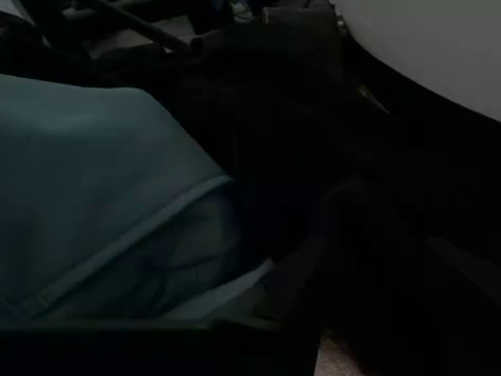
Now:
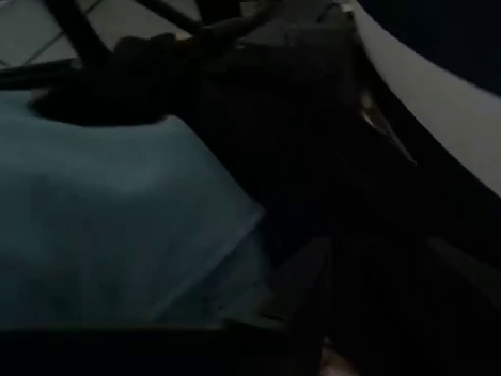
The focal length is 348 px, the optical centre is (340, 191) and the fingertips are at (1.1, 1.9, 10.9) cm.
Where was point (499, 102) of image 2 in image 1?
out of view
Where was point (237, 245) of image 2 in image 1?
[194, 201]
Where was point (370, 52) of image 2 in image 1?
[357, 34]
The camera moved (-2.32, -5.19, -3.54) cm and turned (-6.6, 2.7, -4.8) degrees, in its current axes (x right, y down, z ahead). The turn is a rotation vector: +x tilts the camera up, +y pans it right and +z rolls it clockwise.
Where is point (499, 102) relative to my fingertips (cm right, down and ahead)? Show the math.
Match in image 1: out of view, so can't triangulate
Estimated depth ≈ 17.2 cm
Right of the camera = (x - centre x) * depth / focal length = (499 - 340) * 17.2 / 348 = 7.9 cm
Down from the camera = (y - centre y) * depth / focal length = (102 - 191) * 17.2 / 348 = -4.4 cm
From the fingertips = (right, down, depth) - fingertips = (7.9, -4.4, 17.2) - (1.1, 1.9, 10.9) = (6.8, -6.3, 6.3) cm
Between the fingers? no
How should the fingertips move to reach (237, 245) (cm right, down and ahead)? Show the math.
Match in image 1: (194, 201)
Lens distortion: small
Without the rotation = (194, 201) rotated by (6.6, -2.7, 4.8) degrees = (175, 147)
Parallax in y = 147 - 245 = -98 px
Pixels from centre = 147 - 191 = -44 px
Depth = (focal length * move down - pixels from centre * move ahead) / parallax = (348 * (-5.19) - (-44) * (-3.54)) / (-98) = (-1806.12 - 155.76) / (-98) = -1961.88 / (-98) = 20.0 cm
Right of the camera = (x - centre x) * depth / focal length = (237 - 340) * 20.0 / 348 = -5.9 cm
Down from the camera = (y - centre y) * depth / focal length = (245 - 191) * 20.0 / 348 = 3.1 cm
From the fingertips = (right, down, depth) - fingertips = (-5.9, 3.1, 20.0) - (1.1, 1.9, 10.9) = (-7.0, 1.2, 9.1) cm
Between the fingers? no
